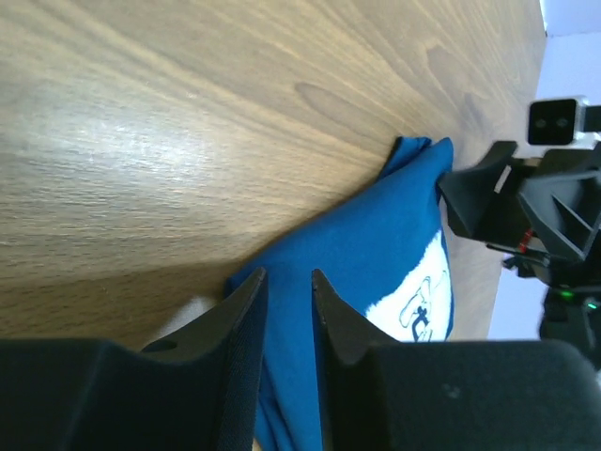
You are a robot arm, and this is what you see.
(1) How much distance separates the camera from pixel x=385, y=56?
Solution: 22 cm
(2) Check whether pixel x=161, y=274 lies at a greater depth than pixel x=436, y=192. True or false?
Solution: false
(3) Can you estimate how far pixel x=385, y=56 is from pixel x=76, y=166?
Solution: 19 cm
